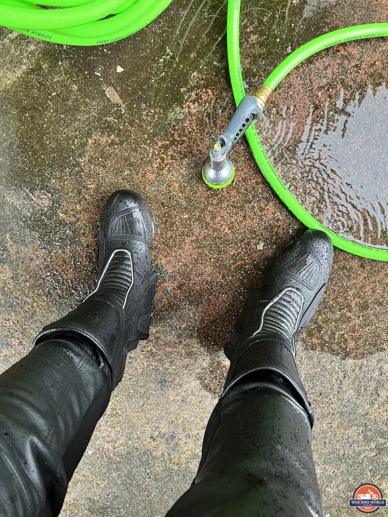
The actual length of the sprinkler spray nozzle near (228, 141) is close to 0.166 m.
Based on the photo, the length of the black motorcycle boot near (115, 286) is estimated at 0.366 m.
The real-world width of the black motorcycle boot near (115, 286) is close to 0.112 m.
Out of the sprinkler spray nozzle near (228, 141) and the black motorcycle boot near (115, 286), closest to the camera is the sprinkler spray nozzle.
